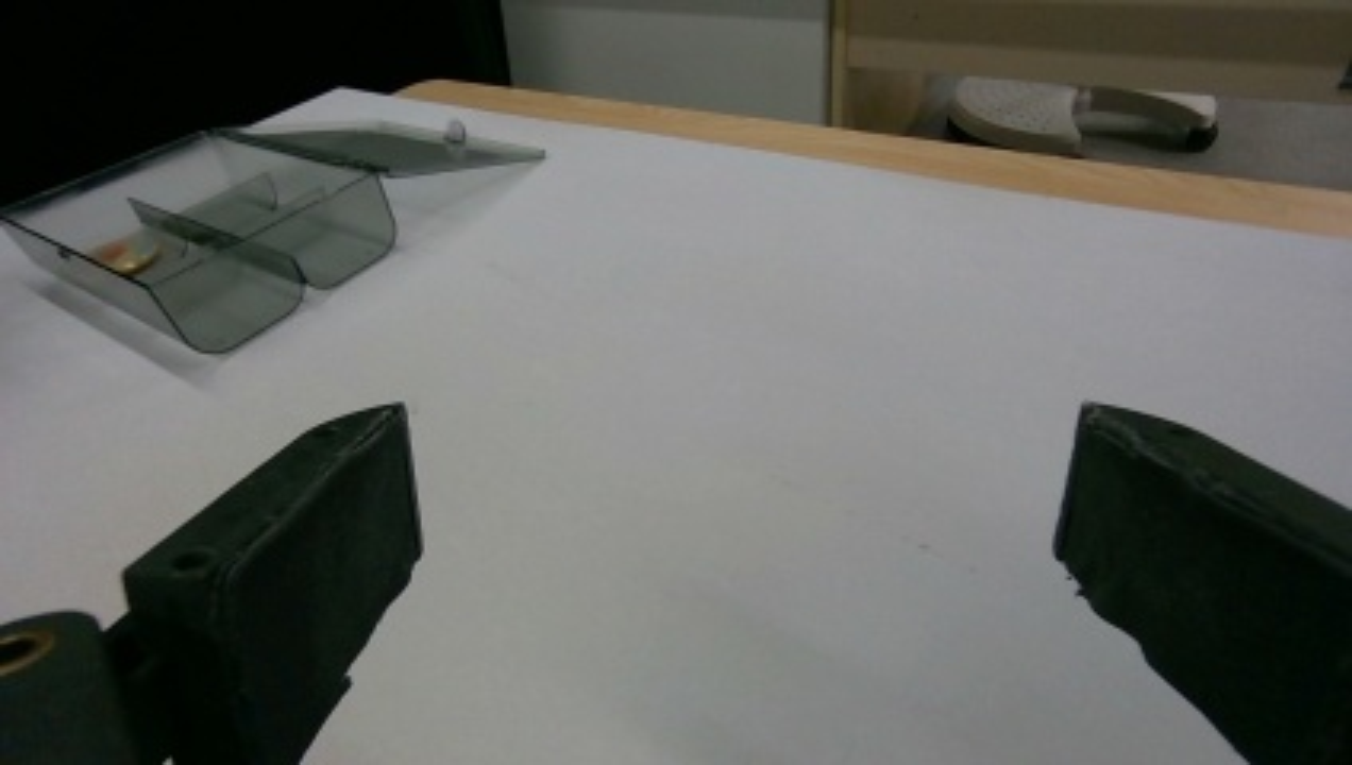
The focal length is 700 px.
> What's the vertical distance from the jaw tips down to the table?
99 millimeters
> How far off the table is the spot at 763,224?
0 millimeters
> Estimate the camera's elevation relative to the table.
178 millimeters
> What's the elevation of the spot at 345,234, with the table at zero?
24 millimeters
